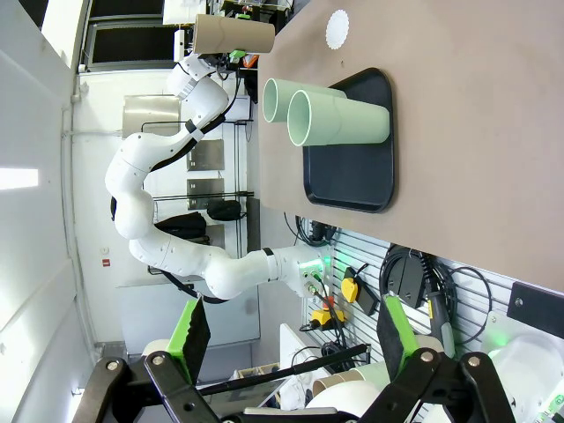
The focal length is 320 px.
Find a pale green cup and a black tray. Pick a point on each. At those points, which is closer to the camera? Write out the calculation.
Pale green cup: at (322, 119), depth ≈ 44.4 cm
Black tray: at (351, 175), depth ≈ 63.7 cm
Compare the depths: 44.4 < 63.7
Closer to the camera: pale green cup
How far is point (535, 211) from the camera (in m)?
0.28
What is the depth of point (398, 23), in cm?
44.3
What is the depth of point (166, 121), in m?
3.96
